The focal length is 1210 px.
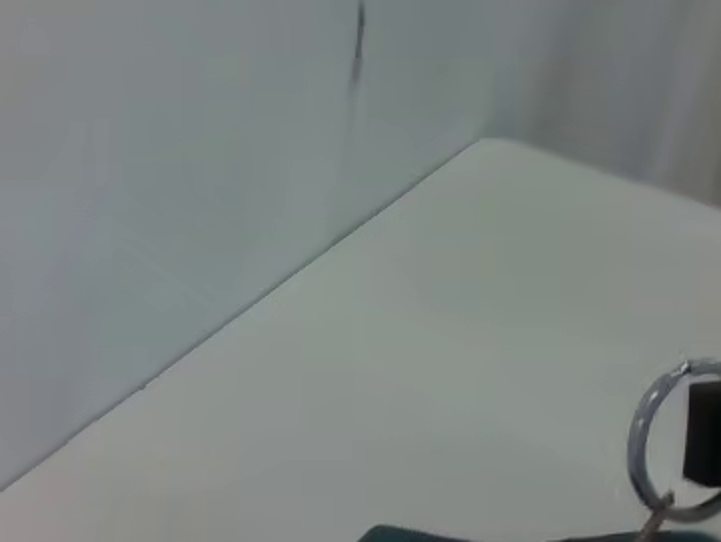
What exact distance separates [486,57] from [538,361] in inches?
10.33

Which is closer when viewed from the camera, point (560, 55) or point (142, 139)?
point (142, 139)

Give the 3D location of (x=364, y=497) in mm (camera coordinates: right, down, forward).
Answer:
(2, 103, 553)

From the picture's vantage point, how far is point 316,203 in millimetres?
693

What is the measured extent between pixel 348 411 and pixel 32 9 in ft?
0.851

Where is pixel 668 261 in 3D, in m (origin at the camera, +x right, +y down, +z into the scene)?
(0.193, -0.006, 0.770)

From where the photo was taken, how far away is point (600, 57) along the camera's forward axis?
107.4 cm

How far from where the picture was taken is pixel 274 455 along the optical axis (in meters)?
0.569

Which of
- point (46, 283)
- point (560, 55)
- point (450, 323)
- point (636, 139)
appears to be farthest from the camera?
point (636, 139)

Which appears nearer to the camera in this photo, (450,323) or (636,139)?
(450,323)

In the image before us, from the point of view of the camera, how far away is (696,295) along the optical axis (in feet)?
2.427

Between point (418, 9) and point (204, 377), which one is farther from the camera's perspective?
point (418, 9)

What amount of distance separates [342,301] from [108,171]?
210 mm

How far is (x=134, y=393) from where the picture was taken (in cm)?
59.4

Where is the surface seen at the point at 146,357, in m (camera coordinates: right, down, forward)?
(-0.105, 0.042, 0.592)

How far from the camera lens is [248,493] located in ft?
1.788

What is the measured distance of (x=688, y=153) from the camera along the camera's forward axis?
1530 mm

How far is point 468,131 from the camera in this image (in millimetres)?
862

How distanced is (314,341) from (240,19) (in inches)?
7.16

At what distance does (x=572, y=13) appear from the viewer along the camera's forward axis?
0.958 meters

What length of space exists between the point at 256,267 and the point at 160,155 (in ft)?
0.432

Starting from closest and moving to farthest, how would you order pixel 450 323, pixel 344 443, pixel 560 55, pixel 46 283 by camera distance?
pixel 46 283, pixel 344 443, pixel 450 323, pixel 560 55

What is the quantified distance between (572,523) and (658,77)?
80.8 cm
